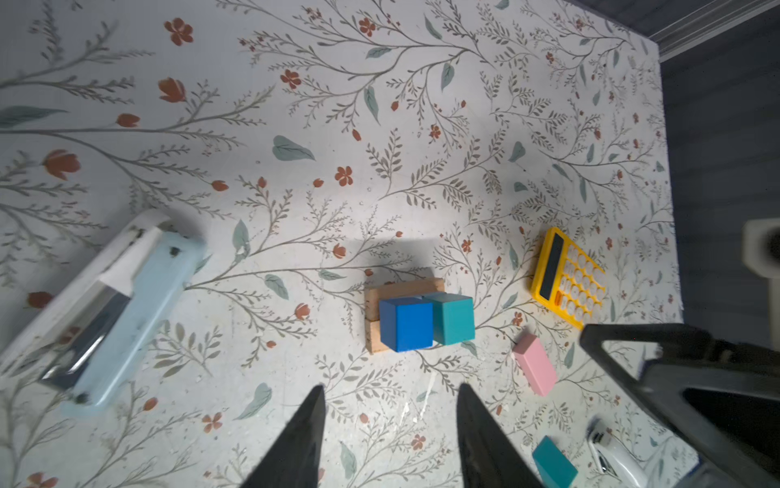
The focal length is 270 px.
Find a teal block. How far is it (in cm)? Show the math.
Position in the image: (452, 318)
Edge pixels: (433, 321), (473, 311)
Size in the image = sqrt((473 - 433)**2 + (321 - 311)**2) = 41 px
Physical size ~ 3.3 cm
Depth = focal length * physical size / size in the image = 270 * 3.3 / 41 = 21.7 cm
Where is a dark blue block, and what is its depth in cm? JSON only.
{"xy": [405, 323], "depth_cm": 18.9}
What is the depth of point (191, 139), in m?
0.190
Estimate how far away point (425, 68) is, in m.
0.276
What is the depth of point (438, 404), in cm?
26.7
